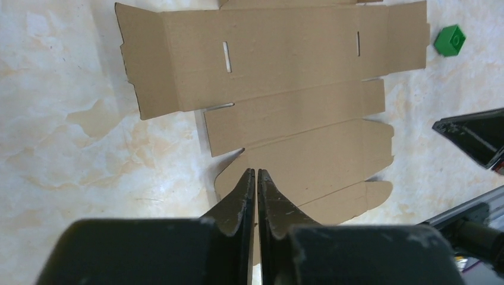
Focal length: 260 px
The width across the green cube works out to 41 millimetres.
Going straight from the box located at (277,56) to the green cube located at (450,40) covers 283 millimetres.
Looking at the box and the green cube, what sits nearer the lens is the box.
